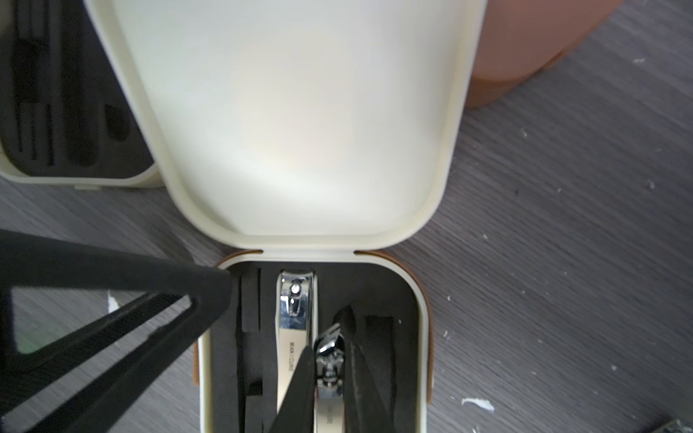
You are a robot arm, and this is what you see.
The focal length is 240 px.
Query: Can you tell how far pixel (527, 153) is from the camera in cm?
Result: Roughly 11.5 cm from the viewpoint.
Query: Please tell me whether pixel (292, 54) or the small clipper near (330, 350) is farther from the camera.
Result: That's the small clipper near (330, 350).
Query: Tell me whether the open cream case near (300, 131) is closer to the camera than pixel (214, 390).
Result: yep
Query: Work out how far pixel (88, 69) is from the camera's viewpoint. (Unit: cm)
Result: About 11.9 cm.
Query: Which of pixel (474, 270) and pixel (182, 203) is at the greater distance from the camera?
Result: It's pixel (474, 270).
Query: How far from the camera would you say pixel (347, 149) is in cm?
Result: 7.9 cm, roughly.
